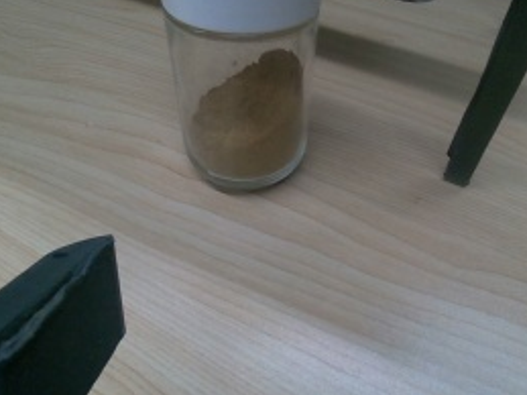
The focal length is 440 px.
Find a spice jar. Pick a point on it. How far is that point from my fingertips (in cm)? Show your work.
Where the fingertips would meet: at (323, 243), depth ≈ 11.2 cm
Spice jar: at (243, 17), depth ≈ 14.7 cm
Ahead = object depth - fingertip depth = 14.7 - 11.2 = 3.5 cm
Right of the fingertips ≈ -2.4 cm
Down from the fingertips ≈ -7.3 cm
Total distance = √(ahead² + right² + down²) = √(3.5² + (-2.4)² + (-7.3)²) = 8.4 cm
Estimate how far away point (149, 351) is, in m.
0.158
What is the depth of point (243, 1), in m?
0.143
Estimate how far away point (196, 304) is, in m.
0.172
